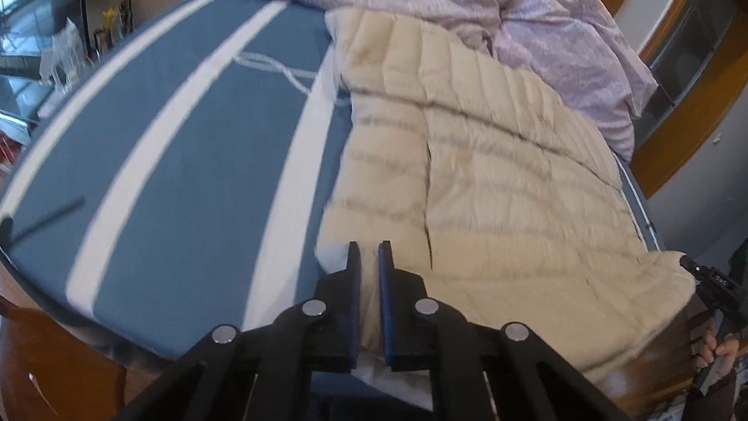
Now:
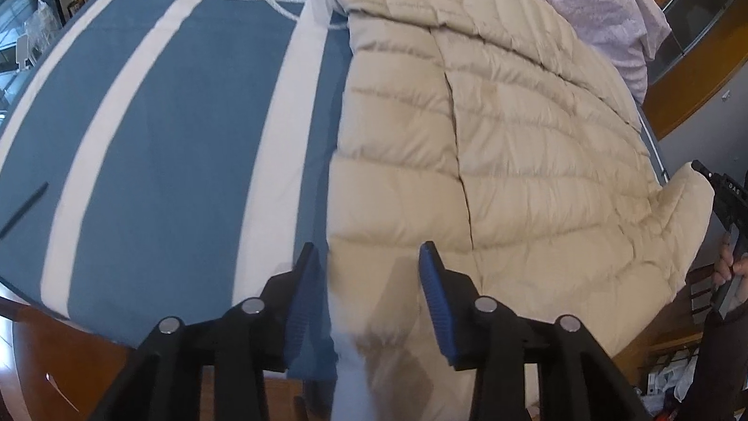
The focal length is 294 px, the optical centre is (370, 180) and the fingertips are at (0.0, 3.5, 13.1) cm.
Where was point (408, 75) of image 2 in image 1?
[394, 145]
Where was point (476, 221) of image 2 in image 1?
[437, 262]
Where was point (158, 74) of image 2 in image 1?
[191, 125]
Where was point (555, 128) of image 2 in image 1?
[522, 191]
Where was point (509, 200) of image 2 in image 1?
[469, 247]
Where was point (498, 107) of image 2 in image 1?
[469, 173]
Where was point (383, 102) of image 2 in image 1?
[370, 166]
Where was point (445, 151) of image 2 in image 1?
[414, 206]
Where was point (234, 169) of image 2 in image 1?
[251, 211]
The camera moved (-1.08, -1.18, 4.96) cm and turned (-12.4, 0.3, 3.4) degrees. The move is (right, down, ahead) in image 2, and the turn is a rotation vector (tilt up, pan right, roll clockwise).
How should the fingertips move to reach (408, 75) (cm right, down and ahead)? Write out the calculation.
Same point in image 1: (394, 145)
Lens distortion: too large to triangulate
Estimated depth ≈ 19.4 cm
Right of the camera ≈ 2.7 cm
Down from the camera ≈ -7.2 cm
From the fingertips = (right, down, depth) − fingertips = (2.7, -7.2, 19.4) − (0.0, 3.5, 13.1) = (2.7, -10.7, 6.3) cm
Between the fingers? no
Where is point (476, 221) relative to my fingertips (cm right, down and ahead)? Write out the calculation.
Same point in image 1: (437, 262)
Lens distortion: small
Without the rotation = (437, 262) rotated by (12.4, -0.3, -3.4) degrees = (436, 192)
Shift in x = 436 − 476 = -40 px
Pixels from centre = 436 − 370 = 66 px
Depth = (focal length × move right − pixels from centre × move ahead) ÷ shift = (294 × (-1.08) − 66 × 4.96) ÷ (-40) = (-317.52 − 327.36) ÷ (-40) = -644.88 ÷ (-40) = 16.1 cm
Right of the camera ≈ 6.1 cm
Down from the camera ≈ 2.4 cm
From the fingertips = (right, down, depth) − fingertips = (6.1, 2.4, 16.1) − (0.0, 3.5, 13.1) = (6.1, -1.1, 3.0) cm
Between the fingers? no
